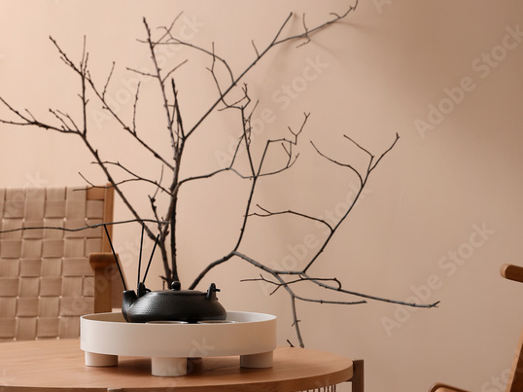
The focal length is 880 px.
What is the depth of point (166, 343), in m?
1.475
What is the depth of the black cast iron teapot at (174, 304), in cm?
159.8
